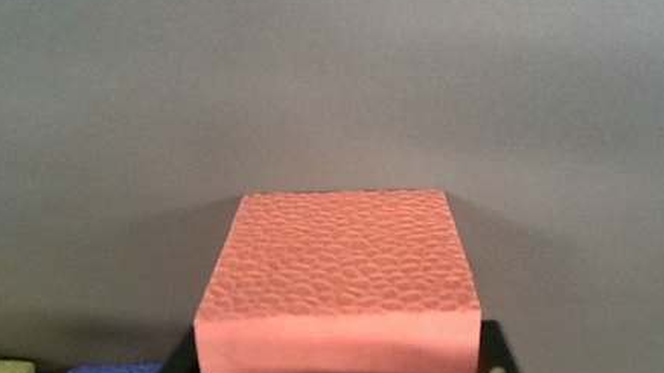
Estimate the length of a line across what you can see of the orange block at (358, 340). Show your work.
Actual span ~ 5.8 cm
Opposite edges: (197, 340), (477, 340)
Span in pixels = 477 - 197 = 280 px
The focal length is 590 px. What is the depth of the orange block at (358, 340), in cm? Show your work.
Distance from the camera = focal length * actual span / span in pixels = 590 * 5.8 / 280 = 12.2 cm
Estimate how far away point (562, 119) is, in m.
0.170
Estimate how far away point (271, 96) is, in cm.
16.4
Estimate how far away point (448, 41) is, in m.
0.161
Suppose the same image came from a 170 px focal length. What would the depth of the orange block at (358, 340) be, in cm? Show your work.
Distance from the camera = focal length * actual span / span in pixels = 170 * 5.8 / 280 = 3.5 cm
